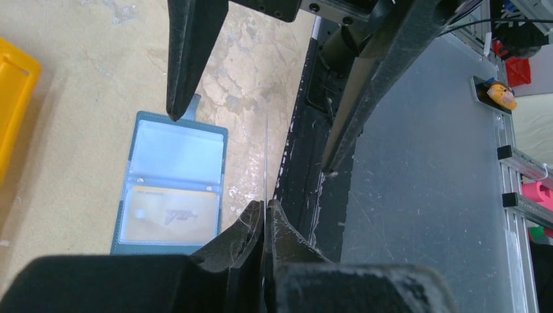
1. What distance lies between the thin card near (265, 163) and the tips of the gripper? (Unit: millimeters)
222
